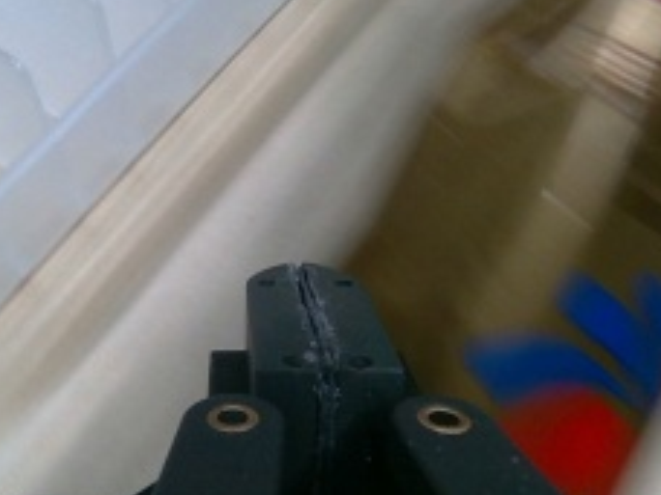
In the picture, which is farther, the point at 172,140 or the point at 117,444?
the point at 172,140

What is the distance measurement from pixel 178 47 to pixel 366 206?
74 millimetres

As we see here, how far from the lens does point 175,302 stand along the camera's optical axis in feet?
0.58

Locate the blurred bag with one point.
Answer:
(558, 264)

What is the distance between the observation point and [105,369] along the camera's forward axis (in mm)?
166

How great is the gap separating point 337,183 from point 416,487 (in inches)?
5.95

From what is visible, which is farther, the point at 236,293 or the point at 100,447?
the point at 236,293

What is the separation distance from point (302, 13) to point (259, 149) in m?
0.07

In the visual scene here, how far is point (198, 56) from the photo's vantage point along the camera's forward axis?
19.3cm

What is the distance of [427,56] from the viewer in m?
0.24

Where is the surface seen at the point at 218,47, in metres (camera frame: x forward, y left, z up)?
(0.207, 0.037, 0.066)

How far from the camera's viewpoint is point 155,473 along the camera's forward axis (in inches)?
6.12

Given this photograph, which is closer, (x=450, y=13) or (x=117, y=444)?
(x=117, y=444)

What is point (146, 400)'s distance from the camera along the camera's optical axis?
0.537ft

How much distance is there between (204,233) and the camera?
0.19 m

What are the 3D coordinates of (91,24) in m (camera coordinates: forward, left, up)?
(0.223, 0.088, 0.082)

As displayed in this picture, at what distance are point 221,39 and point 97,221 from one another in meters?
0.07

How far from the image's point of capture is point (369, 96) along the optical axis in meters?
0.22
